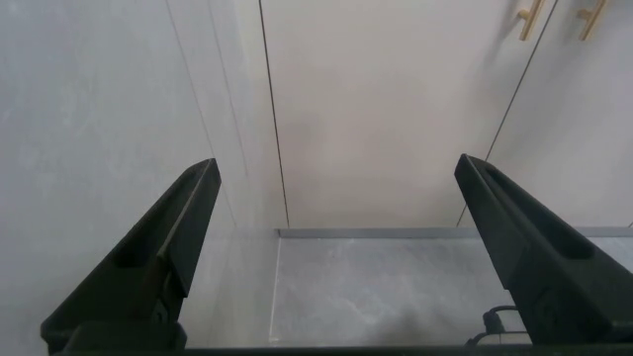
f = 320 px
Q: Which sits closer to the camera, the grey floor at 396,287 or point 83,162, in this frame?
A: point 83,162
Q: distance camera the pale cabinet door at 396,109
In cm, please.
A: 52.8
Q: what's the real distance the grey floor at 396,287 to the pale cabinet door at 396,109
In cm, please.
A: 45.6
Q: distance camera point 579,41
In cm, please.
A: 45.9
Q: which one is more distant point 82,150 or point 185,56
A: point 185,56
